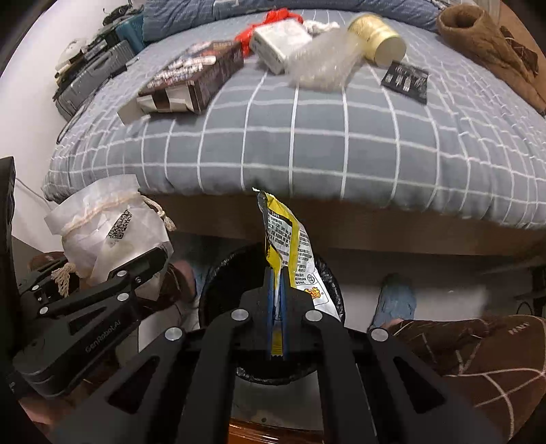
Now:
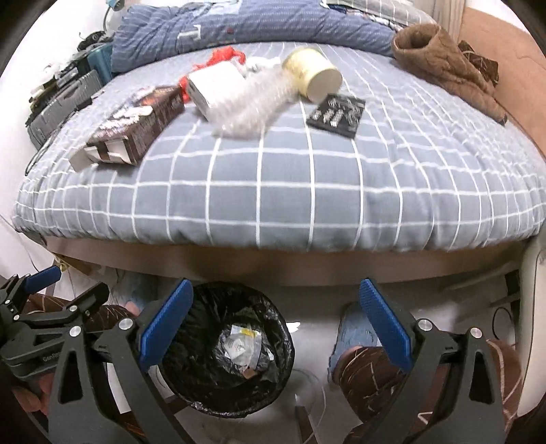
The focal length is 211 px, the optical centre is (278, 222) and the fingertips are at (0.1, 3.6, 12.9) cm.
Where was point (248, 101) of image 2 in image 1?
[324, 55]
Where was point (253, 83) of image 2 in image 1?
[324, 40]
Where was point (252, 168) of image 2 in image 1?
[339, 119]
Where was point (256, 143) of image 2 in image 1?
[337, 96]
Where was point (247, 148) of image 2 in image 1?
[329, 100]
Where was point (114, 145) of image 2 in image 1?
[177, 92]
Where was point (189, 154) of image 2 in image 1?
[265, 102]
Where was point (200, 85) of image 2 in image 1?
[268, 38]
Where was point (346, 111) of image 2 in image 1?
[412, 78]
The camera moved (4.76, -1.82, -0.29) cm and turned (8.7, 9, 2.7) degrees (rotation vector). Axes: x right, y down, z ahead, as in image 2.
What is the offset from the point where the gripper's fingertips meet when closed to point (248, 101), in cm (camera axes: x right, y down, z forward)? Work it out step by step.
In image 1: (324, 55)
Lens distortion: too large to triangulate
Estimated depth ≈ 20.3 cm
Right of the camera ≈ -3.3 cm
Down from the camera ≈ -13.4 cm
Offset = (right, down, depth) - fingertips = (-3.3, -13.4, 20.3) - (0.1, 3.6, 12.9) = (-3.4, -17.0, 7.4) cm
Between the fingers? no
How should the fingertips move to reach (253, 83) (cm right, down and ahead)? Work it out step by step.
In image 1: (324, 40)
Lens distortion: too large to triangulate
Estimated depth ≈ 22.4 cm
Right of the camera ≈ -3.2 cm
Down from the camera ≈ -17.6 cm
Offset = (right, down, depth) - fingertips = (-3.2, -17.6, 22.4) - (0.1, 3.6, 12.9) = (-3.3, -21.2, 9.5) cm
Between the fingers? no
